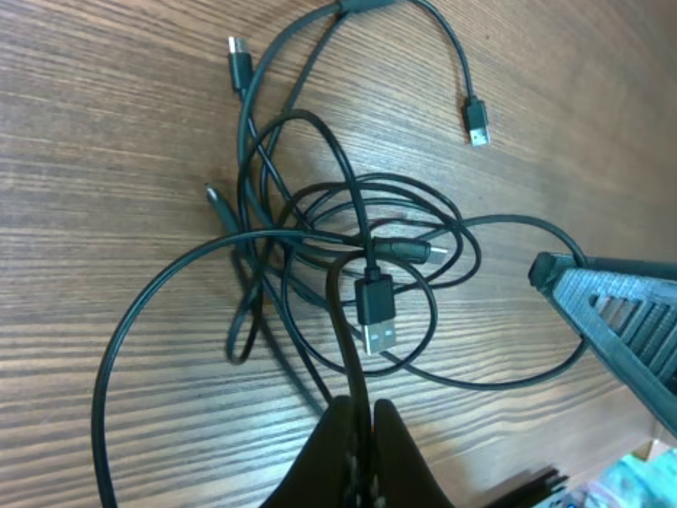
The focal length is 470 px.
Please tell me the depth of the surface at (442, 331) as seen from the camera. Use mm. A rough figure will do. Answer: 361 mm.
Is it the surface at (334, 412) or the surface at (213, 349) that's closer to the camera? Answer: The surface at (334, 412).
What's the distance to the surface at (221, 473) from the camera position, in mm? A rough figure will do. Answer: 269 mm.
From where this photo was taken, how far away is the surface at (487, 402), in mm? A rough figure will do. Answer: 429 mm.
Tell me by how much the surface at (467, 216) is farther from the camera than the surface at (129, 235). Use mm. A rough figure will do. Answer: 135 mm.
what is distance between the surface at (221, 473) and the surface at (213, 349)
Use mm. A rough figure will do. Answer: 78 mm.
